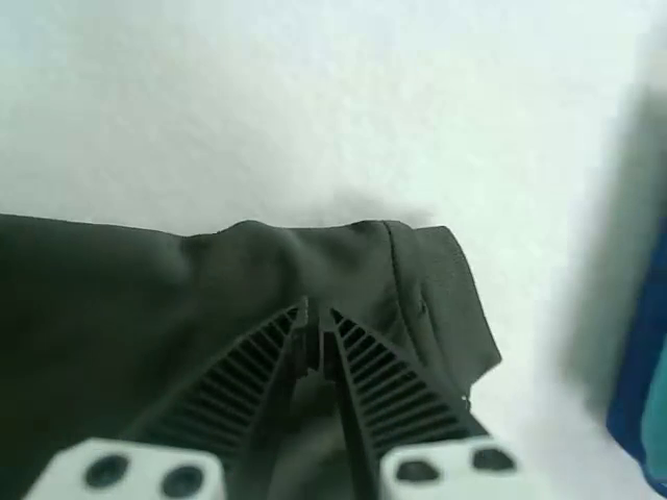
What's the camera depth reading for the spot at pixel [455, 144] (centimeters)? 16.4 centimetres
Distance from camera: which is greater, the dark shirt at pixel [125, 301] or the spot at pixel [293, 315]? The dark shirt at pixel [125, 301]
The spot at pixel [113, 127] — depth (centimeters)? 16.4 centimetres
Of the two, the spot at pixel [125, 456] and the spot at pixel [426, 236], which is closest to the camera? The spot at pixel [125, 456]
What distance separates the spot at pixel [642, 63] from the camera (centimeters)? 16.3 centimetres
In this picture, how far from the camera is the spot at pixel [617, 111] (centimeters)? 16.3 centimetres
